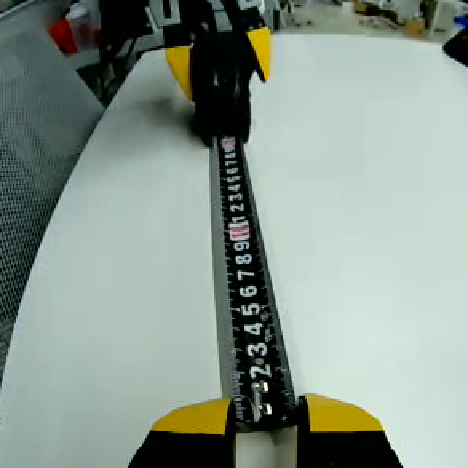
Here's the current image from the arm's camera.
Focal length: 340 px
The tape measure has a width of 27 mm.
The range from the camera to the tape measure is 141 mm.
